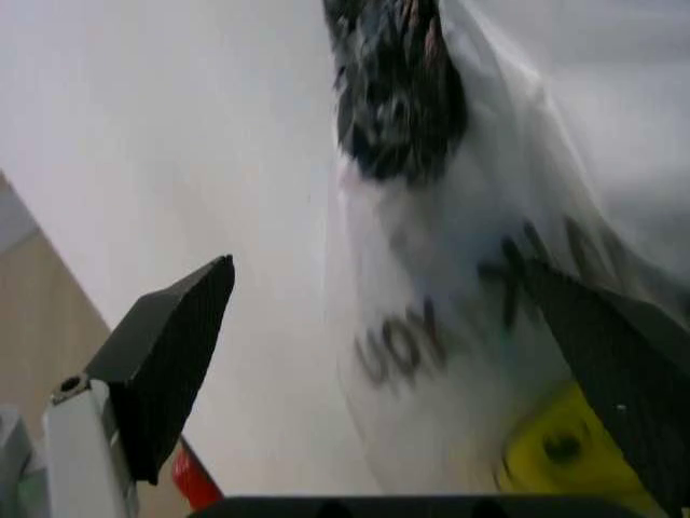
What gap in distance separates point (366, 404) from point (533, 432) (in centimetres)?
11.7

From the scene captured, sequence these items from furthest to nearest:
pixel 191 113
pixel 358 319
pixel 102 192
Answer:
pixel 102 192 > pixel 191 113 > pixel 358 319

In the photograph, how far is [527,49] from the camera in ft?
0.379

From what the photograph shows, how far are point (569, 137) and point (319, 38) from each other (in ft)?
0.511

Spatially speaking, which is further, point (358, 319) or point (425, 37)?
point (358, 319)

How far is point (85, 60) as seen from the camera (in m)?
0.382

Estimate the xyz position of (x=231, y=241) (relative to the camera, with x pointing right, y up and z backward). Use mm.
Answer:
(-114, 16, -363)

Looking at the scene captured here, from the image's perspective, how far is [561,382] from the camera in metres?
0.171

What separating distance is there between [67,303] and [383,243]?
6.589ft

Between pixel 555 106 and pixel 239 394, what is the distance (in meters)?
0.489

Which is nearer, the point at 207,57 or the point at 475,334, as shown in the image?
the point at 475,334

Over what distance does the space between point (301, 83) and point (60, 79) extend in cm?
38.7

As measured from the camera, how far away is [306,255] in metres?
0.303

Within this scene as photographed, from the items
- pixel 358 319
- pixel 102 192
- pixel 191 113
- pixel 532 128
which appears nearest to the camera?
pixel 532 128

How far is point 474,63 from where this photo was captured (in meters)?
0.134

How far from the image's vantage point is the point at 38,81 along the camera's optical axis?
1.556 feet

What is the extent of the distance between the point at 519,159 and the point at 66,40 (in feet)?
1.576

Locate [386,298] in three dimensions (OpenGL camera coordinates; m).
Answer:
(0.028, -0.017, -0.213)

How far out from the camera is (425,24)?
0.141 meters

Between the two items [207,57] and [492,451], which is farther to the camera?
[207,57]

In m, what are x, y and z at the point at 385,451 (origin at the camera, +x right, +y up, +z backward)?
(0.035, -0.110, -0.271)

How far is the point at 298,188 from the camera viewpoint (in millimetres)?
278

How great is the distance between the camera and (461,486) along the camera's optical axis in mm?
222
